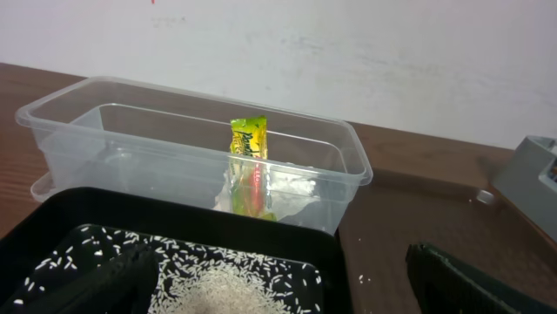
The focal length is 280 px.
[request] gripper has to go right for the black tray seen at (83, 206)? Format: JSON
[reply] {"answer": false}
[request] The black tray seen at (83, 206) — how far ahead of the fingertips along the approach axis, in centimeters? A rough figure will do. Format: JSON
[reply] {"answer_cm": 15}
